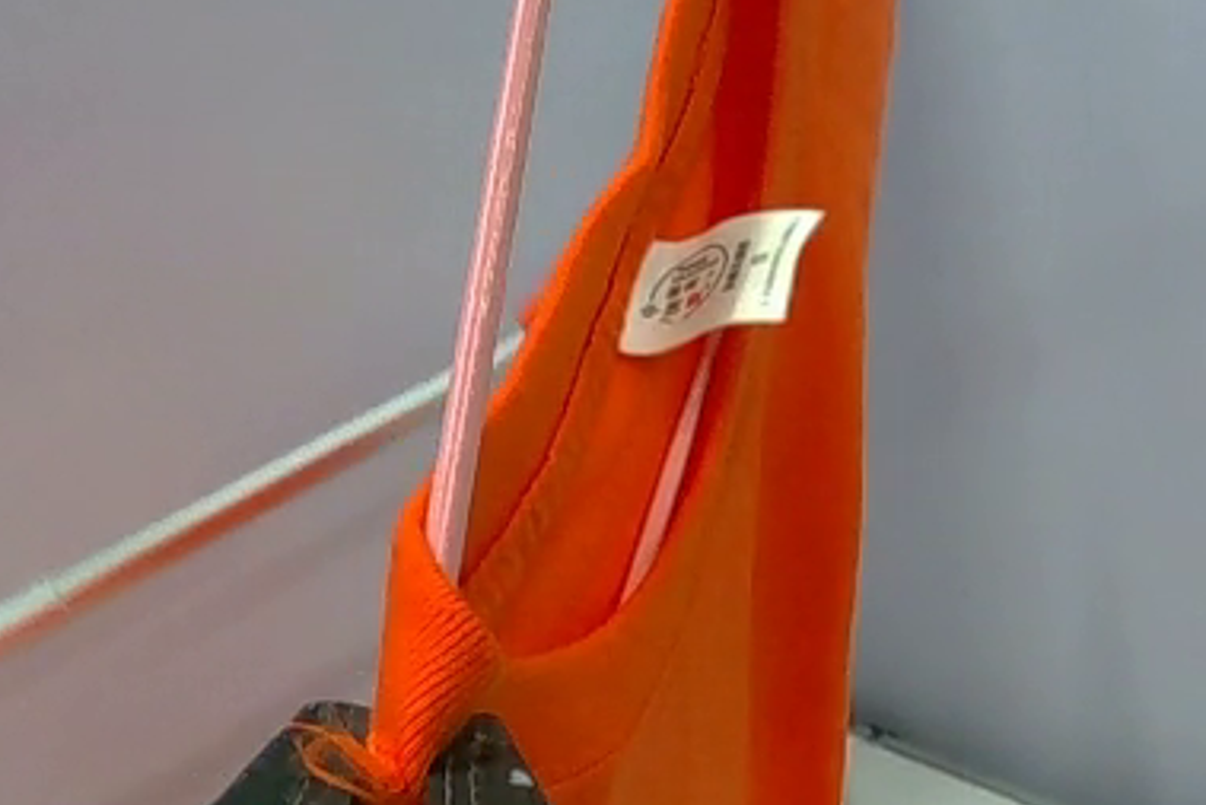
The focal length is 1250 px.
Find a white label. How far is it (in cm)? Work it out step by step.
Location: (704, 284)
Endpoints: (708, 230), (732, 322)
Size in the image = sqrt((732 - 708)^2 + (322 - 230)^2) = 95 px
Physical size ≈ 1.5 cm
Distance from the camera = focal length * physical size / size in the image = 1250 * 1.5 / 95 = 19.7 cm
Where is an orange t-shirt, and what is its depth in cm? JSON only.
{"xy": [679, 714], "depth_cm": 20.1}
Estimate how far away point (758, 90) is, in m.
0.202
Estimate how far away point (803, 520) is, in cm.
22.9
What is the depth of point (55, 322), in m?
0.613
